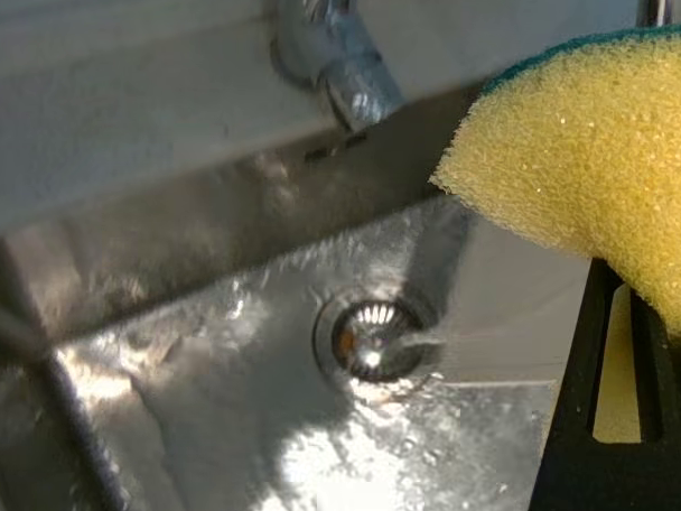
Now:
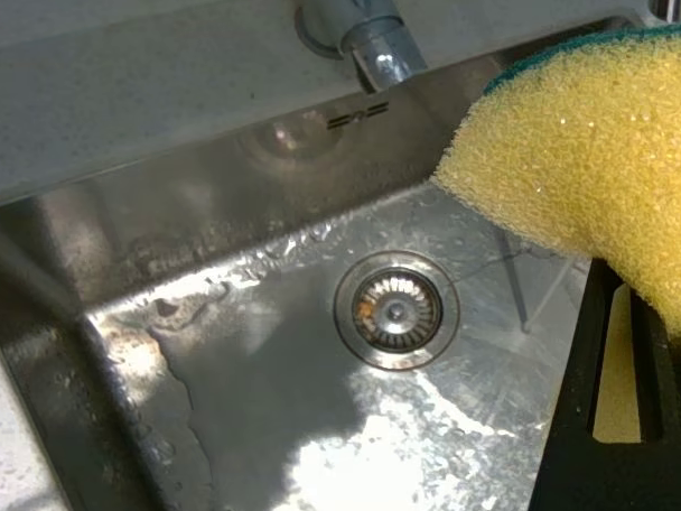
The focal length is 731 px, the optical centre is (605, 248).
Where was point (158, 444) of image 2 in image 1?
[129, 484]
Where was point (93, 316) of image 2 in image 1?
[62, 353]
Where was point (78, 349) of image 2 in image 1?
[45, 388]
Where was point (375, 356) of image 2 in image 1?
[356, 389]
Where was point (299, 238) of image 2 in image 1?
[277, 268]
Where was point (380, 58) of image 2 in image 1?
[357, 97]
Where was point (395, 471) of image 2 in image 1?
[378, 504]
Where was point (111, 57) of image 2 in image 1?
[77, 93]
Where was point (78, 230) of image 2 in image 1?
[48, 266]
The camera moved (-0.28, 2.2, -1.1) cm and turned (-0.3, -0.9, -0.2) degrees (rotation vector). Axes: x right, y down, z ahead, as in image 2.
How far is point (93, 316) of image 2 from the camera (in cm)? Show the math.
Same point in image 1: (62, 353)
Lens distortion: too large to triangulate
Depth by eye ≈ 57.3 cm
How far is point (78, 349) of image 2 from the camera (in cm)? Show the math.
Same point in image 1: (45, 388)
Lens distortion: too large to triangulate
Depth by eye ≈ 54.6 cm
